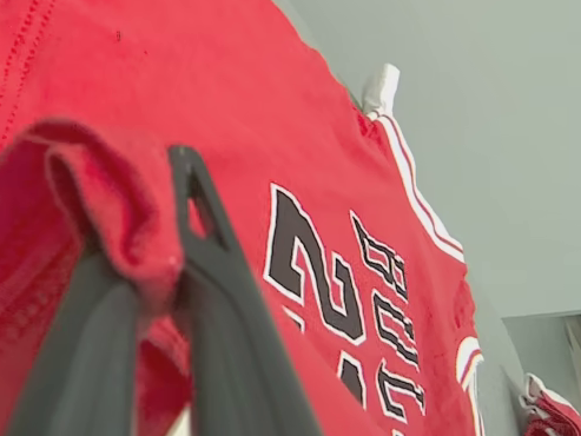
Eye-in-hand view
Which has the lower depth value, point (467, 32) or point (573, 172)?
Point (467, 32).
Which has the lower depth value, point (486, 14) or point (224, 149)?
Point (224, 149).
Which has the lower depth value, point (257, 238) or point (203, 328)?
Point (203, 328).
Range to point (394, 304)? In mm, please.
~335mm.
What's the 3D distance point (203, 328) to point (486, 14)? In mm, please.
~726mm.
